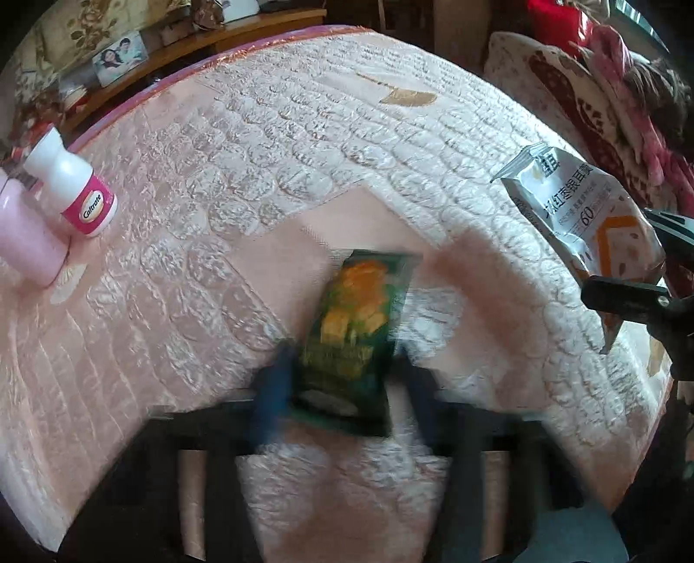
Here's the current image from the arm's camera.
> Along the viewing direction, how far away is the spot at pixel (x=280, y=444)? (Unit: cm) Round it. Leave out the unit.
11
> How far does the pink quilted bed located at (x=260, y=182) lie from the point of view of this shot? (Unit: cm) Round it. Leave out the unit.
17
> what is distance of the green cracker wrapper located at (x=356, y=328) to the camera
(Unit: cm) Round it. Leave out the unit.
10
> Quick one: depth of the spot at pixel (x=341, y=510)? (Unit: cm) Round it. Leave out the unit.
9
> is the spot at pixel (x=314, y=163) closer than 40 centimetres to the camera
yes
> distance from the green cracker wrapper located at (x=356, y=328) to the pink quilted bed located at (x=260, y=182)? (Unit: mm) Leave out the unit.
130
